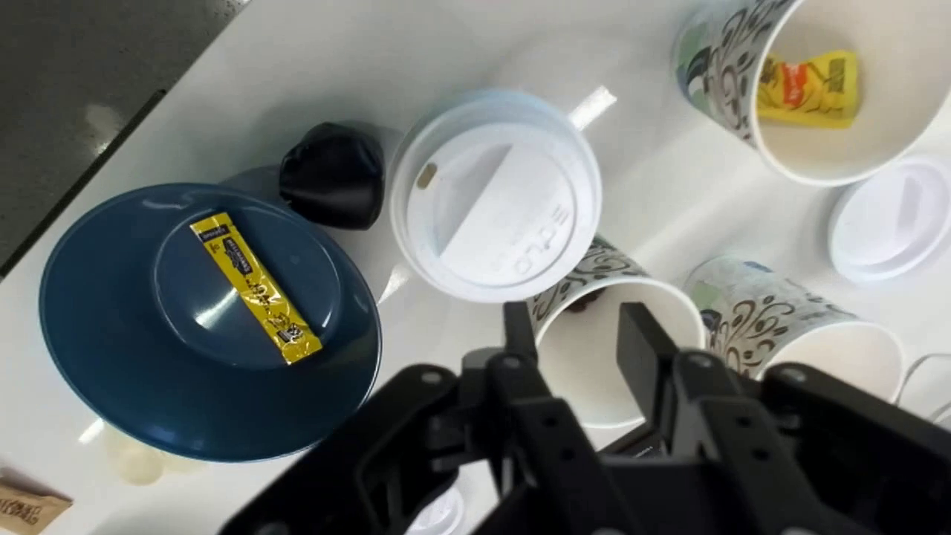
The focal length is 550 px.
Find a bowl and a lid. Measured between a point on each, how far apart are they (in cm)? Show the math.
Bowl: pixel (103, 313), depth ≈ 30.8 cm
Lid: pixel (508, 215), depth ≈ 21.7 cm
Gap across the image ≈ 22.8 cm
Depth gap = 30.8 − 21.7 = 9.1 cm
Total distance = √(gap across the image² + depth gap²) = √(22.8² + 9.1²) = 24.5 cm
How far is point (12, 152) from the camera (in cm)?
105.2
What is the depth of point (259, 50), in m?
0.29
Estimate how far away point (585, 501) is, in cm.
7.6
